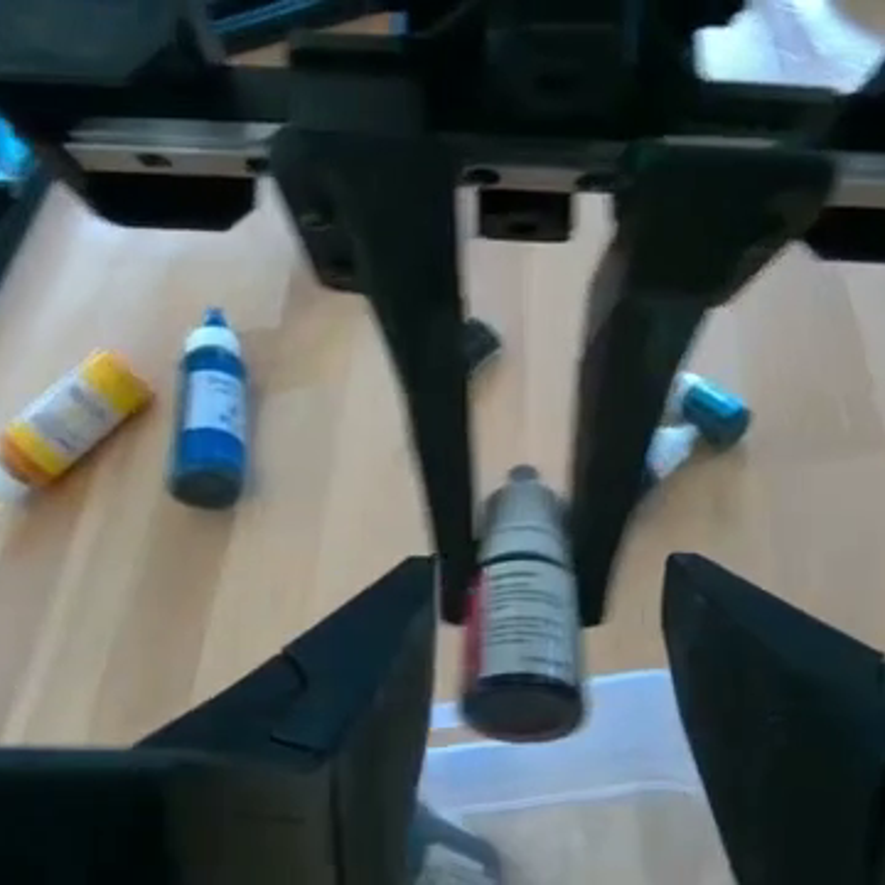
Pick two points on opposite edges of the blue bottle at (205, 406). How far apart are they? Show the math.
Physical size ≈ 3.1 cm
Endpoints: (178, 404), (244, 411)
Size in the image = √((244 − 178)² + (411 − 404)²) = 66 px
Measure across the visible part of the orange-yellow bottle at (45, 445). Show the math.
Physical size ≈ 3.6 cm
Endpoints: (20, 414), (65, 469)
Size in the image = √((65 − 20)² + (469 − 414)²) = 71 px
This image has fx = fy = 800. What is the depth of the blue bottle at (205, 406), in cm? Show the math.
Distance = focal length × physical size / size in the image = 800 × 3.1 / 66 = 37.6 cm
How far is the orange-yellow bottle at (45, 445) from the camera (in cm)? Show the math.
Distance = focal length × physical size / size in the image = 800 × 3.6 / 71 = 40.6 cm
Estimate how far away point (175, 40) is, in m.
0.125
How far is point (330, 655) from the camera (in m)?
0.074
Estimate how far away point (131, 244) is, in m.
0.543
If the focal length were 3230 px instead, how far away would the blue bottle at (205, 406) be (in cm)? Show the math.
Distance = focal length × physical size / size in the image = 3230 × 3.1 / 66 = 151.7 cm
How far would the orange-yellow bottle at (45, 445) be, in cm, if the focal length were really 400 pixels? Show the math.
Distance = focal length × physical size / size in the image = 400 × 3.6 / 71 = 20.3 cm
